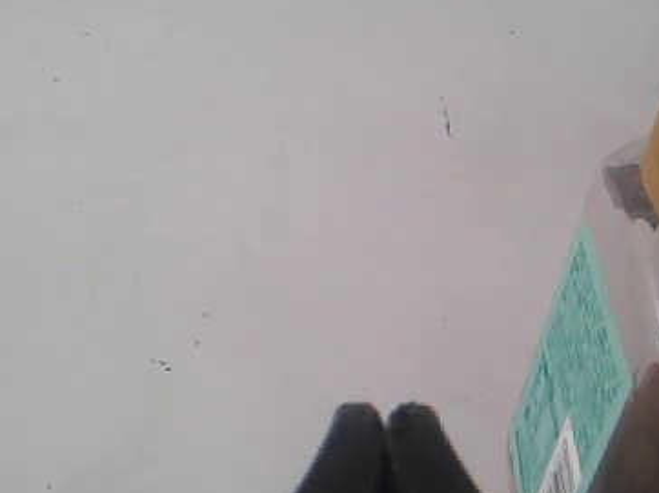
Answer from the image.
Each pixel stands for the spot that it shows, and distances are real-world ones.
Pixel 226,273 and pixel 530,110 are 22.4 centimeters apart.
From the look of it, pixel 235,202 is 40.8 centimeters from the camera.
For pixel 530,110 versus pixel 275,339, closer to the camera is pixel 275,339.
